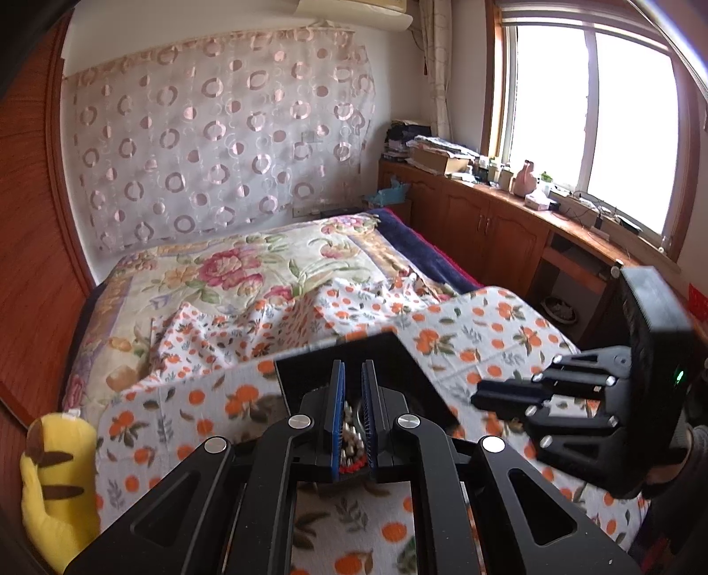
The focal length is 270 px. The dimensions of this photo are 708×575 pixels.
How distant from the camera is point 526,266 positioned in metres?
1.21

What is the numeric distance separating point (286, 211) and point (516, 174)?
1.66 m

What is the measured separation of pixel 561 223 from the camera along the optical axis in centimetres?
101.8

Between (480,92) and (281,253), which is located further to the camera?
(480,92)

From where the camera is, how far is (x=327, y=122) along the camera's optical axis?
5.569 feet

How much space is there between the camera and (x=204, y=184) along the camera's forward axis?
1.57 m

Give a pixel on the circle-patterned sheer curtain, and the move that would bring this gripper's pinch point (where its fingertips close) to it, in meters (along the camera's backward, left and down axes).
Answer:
(213,133), offset (-1.261, 0.943, -1.162)

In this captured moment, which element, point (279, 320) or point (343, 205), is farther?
point (343, 205)

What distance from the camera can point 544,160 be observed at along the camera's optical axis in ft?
4.26

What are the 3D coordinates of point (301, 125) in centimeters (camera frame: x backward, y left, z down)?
(-164.3, 37.5, -126.4)

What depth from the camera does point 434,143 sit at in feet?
5.04

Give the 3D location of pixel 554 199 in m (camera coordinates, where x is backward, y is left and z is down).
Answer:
(-1.218, -1.203, -0.608)

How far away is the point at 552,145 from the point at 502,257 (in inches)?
36.04

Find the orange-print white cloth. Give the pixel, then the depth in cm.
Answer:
(487, 336), 36.0 cm

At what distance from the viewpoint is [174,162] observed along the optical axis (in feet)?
4.48

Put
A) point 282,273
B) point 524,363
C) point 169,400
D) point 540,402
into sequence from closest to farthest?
point 540,402 → point 169,400 → point 524,363 → point 282,273

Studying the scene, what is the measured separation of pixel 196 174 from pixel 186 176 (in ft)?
0.24

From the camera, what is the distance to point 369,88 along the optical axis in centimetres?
164.5

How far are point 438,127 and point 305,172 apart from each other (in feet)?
3.58
